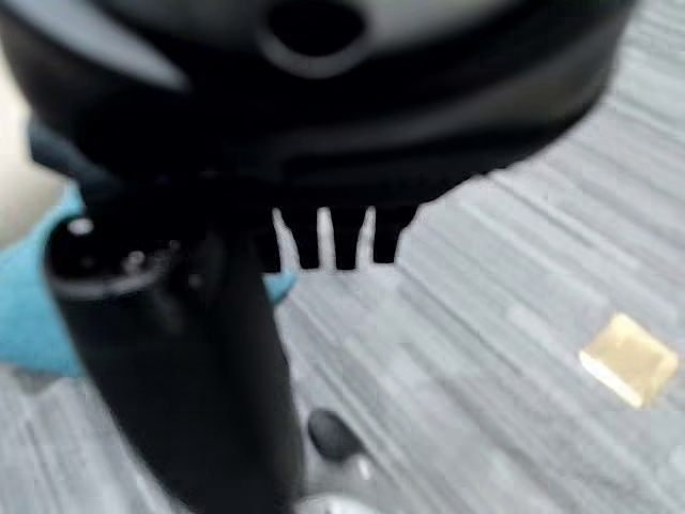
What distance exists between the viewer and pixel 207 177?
61 millimetres

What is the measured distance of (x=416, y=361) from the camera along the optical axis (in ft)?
2.079

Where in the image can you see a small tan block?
[629,362]

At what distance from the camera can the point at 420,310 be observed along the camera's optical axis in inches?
26.41

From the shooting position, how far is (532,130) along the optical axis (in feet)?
0.174

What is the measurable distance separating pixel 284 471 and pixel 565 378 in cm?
65.8

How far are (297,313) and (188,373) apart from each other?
2.148 ft

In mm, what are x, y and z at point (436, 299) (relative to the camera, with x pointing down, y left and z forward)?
(65, -198, 673)

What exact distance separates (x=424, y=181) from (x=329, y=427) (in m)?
0.597

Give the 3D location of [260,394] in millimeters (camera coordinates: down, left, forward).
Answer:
(34, 22, 87)

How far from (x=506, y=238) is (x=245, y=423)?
2.417ft

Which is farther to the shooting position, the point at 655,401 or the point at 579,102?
the point at 655,401

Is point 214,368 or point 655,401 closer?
point 214,368

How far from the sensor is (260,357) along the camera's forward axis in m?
0.084

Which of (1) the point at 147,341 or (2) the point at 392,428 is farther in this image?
(2) the point at 392,428

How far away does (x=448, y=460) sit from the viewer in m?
0.567

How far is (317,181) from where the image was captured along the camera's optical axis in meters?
0.060

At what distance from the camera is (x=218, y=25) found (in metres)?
0.040
